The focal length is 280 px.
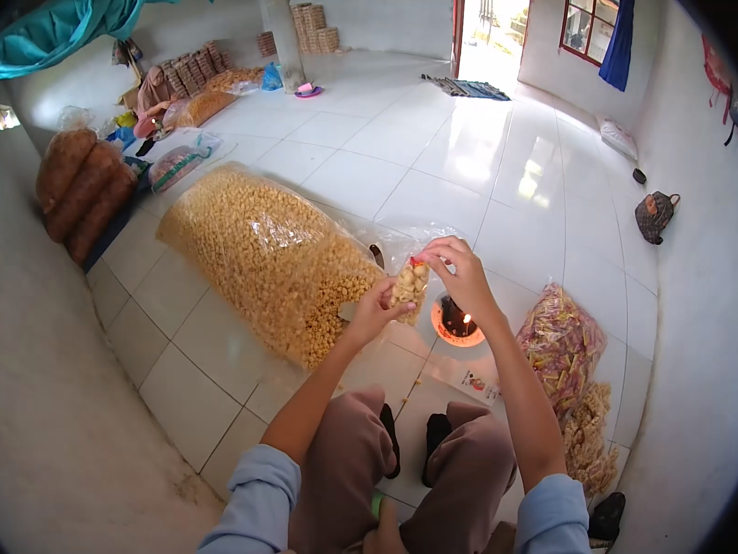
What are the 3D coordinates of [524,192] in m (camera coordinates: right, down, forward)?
(1.642, -0.891, 2.553)

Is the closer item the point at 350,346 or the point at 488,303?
the point at 488,303

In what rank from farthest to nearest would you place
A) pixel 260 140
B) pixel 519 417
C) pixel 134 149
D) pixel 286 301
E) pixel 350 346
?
1. pixel 134 149
2. pixel 260 140
3. pixel 286 301
4. pixel 350 346
5. pixel 519 417

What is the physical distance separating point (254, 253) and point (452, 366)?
0.65 meters

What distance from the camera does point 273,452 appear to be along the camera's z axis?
0.27 m

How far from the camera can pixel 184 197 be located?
0.82 m

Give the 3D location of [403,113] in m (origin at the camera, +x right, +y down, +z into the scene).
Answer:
(0.236, -1.035, 1.579)

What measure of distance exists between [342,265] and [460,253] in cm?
54.0

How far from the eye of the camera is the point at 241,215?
76.4 cm

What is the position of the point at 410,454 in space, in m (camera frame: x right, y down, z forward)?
(0.117, 0.458, 0.627)

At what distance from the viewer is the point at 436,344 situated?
0.81m

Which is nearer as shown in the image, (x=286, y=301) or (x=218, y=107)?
(x=286, y=301)

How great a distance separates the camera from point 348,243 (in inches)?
33.86

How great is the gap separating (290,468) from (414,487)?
0.51 metres

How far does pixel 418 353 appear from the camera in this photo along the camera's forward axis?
796 mm

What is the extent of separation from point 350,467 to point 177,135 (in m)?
2.63

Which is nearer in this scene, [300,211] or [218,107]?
[300,211]

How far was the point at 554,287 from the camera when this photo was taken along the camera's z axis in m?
0.82

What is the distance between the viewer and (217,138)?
155.3 centimetres

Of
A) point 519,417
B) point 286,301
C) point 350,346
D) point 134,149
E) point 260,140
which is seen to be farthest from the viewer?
point 134,149

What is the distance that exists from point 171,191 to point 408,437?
1.76 m

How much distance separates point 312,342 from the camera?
2.526ft

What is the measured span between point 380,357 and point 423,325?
162 mm
